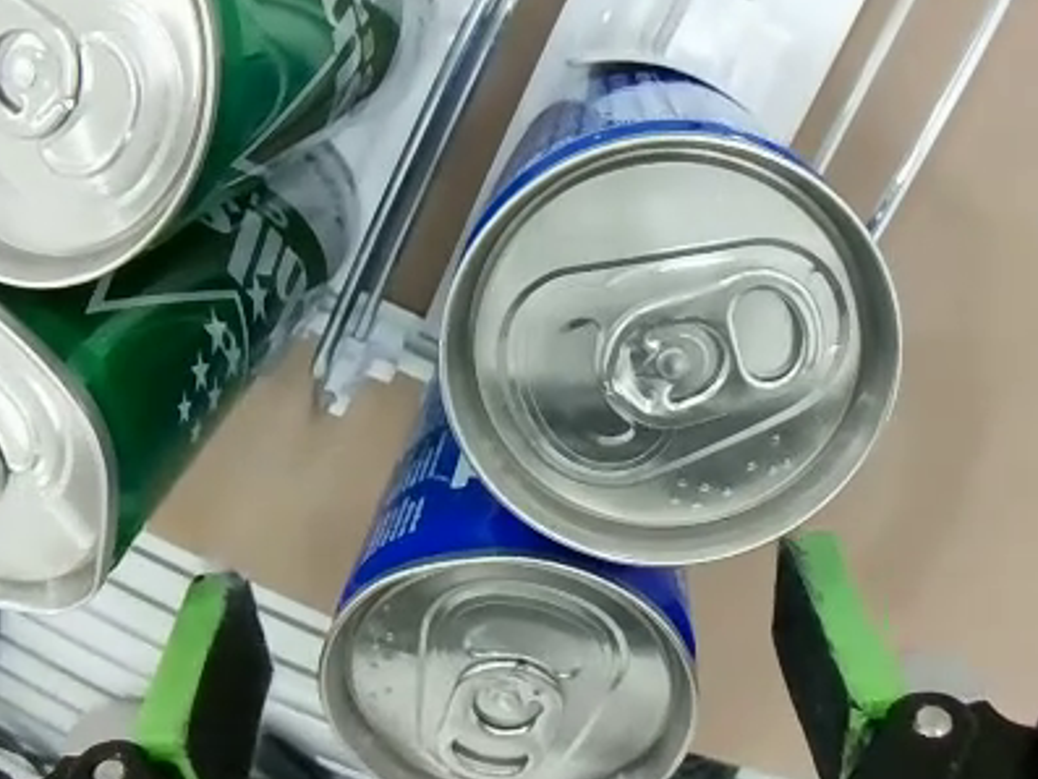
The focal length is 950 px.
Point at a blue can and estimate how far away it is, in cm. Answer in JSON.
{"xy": [670, 341], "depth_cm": 10.1}
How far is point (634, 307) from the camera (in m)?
0.099
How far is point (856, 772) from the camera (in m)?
0.087
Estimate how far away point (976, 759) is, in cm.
9.0
